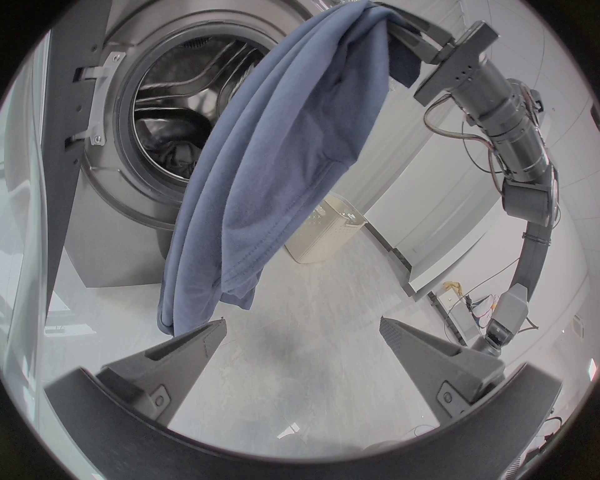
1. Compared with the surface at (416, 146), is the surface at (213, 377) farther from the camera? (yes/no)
no
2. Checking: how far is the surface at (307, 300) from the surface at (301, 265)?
about 20.5 cm
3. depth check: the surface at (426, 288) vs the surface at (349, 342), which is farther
the surface at (426, 288)
